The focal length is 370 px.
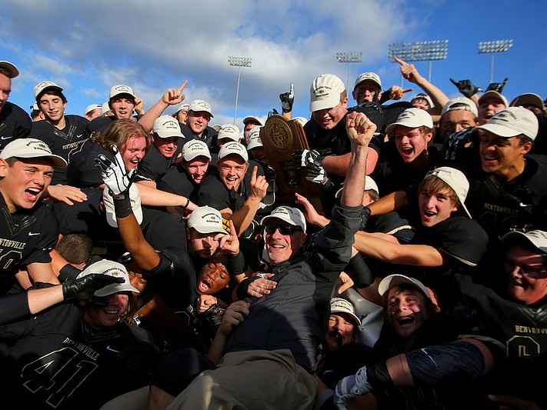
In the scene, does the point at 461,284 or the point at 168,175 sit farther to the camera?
the point at 168,175

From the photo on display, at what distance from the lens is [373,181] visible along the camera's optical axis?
4494 mm

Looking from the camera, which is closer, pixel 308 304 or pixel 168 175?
pixel 308 304

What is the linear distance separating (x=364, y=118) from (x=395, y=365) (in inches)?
67.6

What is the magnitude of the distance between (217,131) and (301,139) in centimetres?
467

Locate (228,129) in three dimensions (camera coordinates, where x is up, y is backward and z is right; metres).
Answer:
(1.41, -6.94, -0.85)

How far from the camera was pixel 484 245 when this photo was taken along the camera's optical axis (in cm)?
313

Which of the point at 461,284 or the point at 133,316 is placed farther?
the point at 133,316

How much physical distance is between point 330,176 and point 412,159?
107 cm

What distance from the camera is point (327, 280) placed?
3.08 metres

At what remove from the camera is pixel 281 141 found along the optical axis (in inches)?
184

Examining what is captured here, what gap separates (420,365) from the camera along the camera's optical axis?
234cm

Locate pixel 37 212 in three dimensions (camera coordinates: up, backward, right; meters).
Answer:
(-0.07, -3.29, -2.13)

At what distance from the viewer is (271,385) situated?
227 cm

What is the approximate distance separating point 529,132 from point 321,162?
2.01 meters

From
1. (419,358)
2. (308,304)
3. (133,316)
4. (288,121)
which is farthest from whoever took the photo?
(288,121)

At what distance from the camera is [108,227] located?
163 inches

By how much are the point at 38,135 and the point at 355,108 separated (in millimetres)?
4539

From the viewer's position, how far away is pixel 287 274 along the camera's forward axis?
3.16 meters

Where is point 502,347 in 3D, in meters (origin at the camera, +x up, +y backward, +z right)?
(-0.95, -2.53, 1.53)

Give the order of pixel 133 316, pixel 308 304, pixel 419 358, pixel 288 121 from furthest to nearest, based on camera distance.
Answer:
pixel 288 121, pixel 133 316, pixel 308 304, pixel 419 358

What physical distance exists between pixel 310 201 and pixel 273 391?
2785 mm

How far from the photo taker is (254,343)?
272 cm
